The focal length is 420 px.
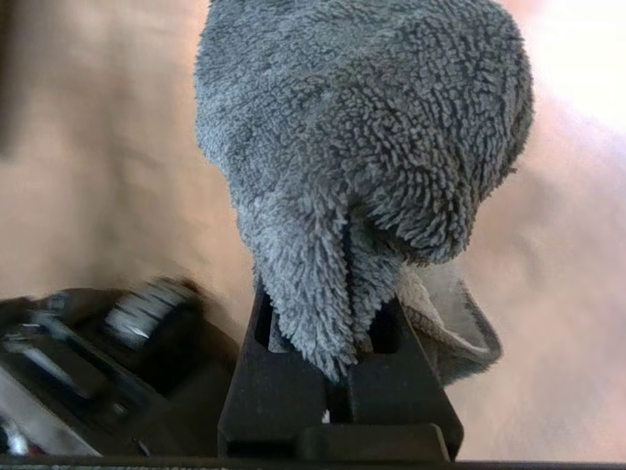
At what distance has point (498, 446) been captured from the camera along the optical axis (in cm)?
48.1

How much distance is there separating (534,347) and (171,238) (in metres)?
0.445

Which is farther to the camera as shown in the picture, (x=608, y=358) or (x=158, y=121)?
(x=158, y=121)

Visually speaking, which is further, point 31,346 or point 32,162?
point 32,162

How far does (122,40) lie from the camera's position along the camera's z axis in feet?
1.501

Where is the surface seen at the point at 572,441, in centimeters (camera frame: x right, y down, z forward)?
(26.3, 21.0, 44.4)

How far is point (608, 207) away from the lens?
34.3 centimetres

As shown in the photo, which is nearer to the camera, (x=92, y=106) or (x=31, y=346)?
(x=31, y=346)

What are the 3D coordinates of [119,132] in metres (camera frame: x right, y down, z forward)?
(-0.247, -0.131, 0.520)

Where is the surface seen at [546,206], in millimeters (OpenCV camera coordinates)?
(191, -23, 359)

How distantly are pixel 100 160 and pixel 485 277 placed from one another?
495 mm

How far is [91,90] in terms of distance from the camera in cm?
50.4

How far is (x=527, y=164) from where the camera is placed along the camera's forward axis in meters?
0.350

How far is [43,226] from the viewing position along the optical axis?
2.135ft

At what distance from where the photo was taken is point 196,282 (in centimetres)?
58.1

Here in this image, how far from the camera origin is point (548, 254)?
0.375 m

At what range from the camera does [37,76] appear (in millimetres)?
530

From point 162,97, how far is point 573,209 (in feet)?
1.395

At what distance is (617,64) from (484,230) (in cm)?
15.1

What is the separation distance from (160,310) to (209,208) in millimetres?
138

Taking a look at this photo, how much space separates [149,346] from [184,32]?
1.158ft
